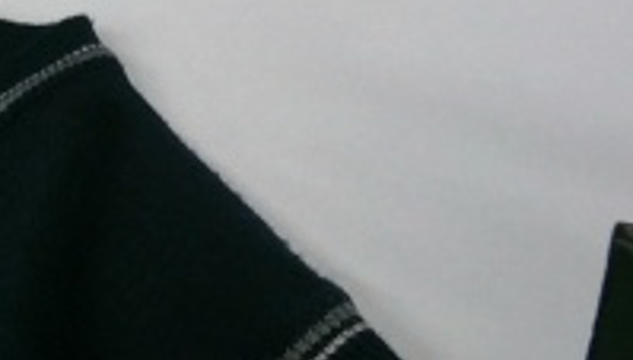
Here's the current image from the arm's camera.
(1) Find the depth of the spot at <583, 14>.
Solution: The camera is 21.8 centimetres from the spot at <583, 14>.
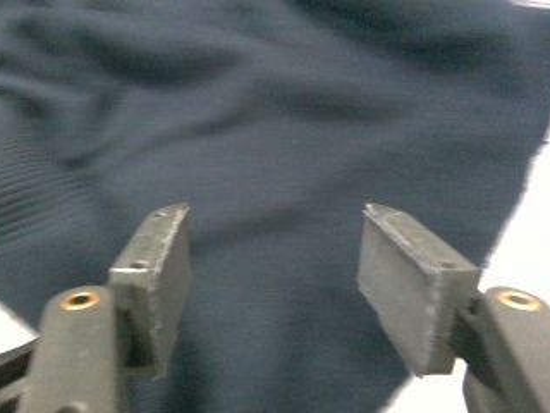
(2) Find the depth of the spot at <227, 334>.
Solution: The camera is 16.6 centimetres from the spot at <227, 334>.
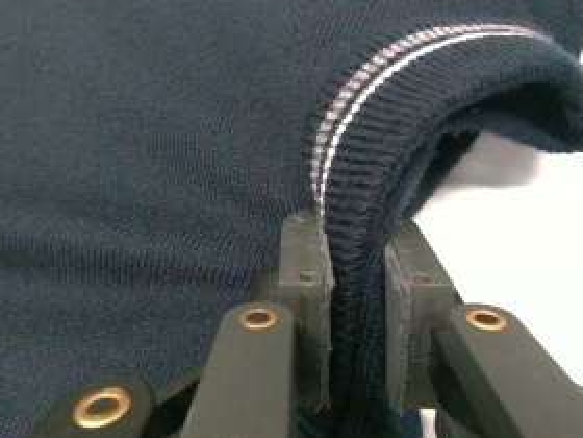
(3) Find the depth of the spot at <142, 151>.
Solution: The camera is 12.6 centimetres from the spot at <142, 151>.
